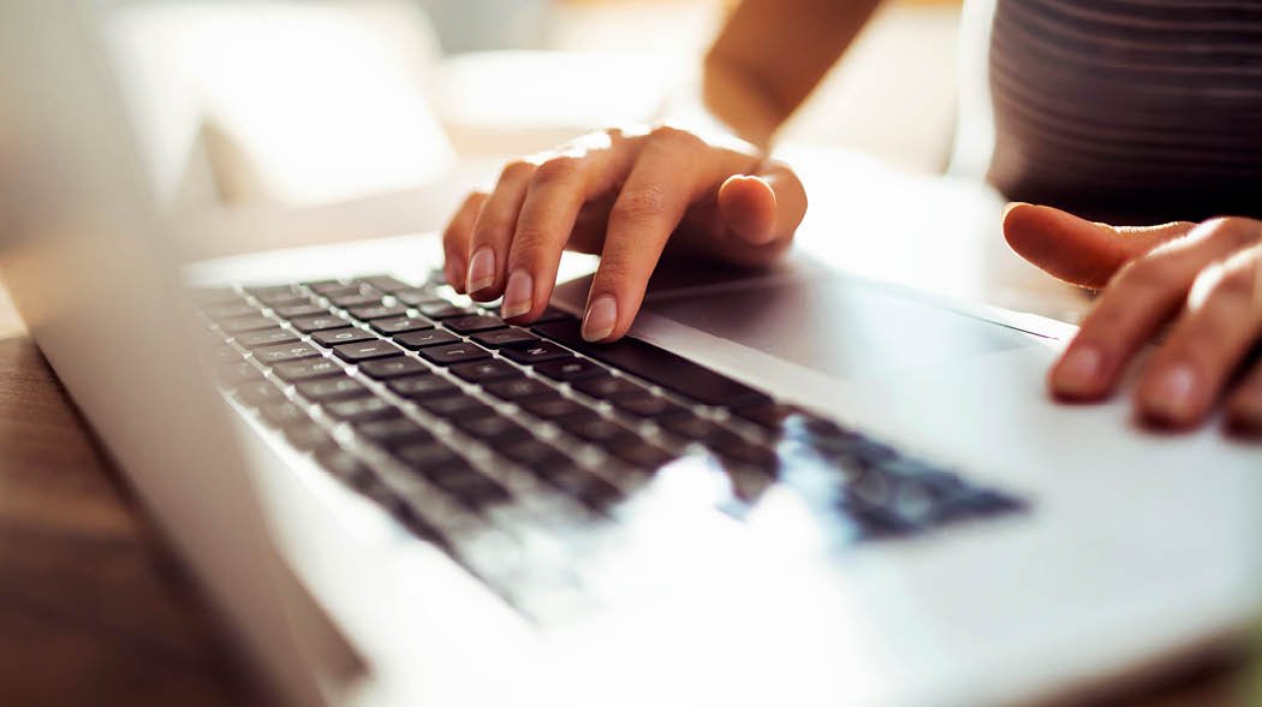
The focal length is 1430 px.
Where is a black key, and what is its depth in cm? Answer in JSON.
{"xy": [658, 368], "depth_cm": 41.0}
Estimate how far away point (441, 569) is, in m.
0.302
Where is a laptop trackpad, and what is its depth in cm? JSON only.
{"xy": [838, 325], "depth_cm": 45.7}
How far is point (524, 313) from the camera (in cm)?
46.8
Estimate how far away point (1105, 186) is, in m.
0.638
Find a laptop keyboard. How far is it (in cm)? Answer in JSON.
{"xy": [535, 427], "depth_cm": 36.2}
